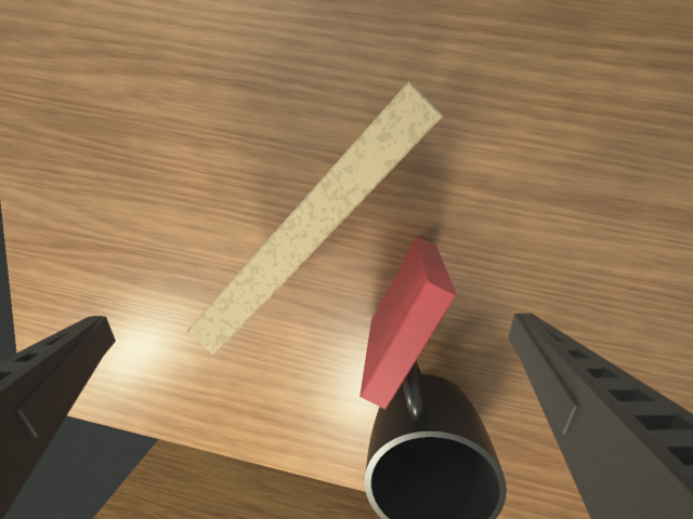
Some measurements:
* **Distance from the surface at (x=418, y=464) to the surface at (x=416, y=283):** 18 cm
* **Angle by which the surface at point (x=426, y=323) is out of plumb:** 90°
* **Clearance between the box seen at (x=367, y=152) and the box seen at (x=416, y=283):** 5 cm
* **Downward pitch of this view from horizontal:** 72°
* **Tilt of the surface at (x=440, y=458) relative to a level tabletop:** 79°
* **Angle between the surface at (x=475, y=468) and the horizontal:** 84°
